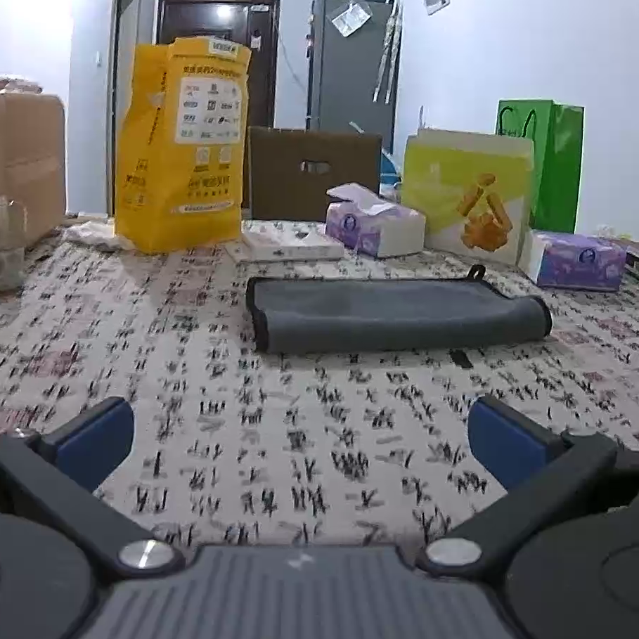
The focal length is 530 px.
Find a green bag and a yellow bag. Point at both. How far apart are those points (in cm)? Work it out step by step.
Green bag: pixel (552, 163), depth ~ 77.6 cm
Yellow bag: pixel (183, 149), depth ~ 68.7 cm
Offset across the image ~ 56.8 cm
Depth offset = 77.6 - 68.7 = 8.9 cm
Distance = sqrt(offset across the image**2 + depth offset**2) = sqrt(56.8**2 + 8.9**2) = 57.5 cm
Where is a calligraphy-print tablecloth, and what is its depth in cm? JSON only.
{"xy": [235, 409], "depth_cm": 35.0}
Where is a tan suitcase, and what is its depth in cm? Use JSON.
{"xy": [7, 163], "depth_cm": 57.9}
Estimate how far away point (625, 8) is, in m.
0.98
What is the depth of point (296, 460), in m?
0.30
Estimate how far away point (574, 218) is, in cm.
80.7
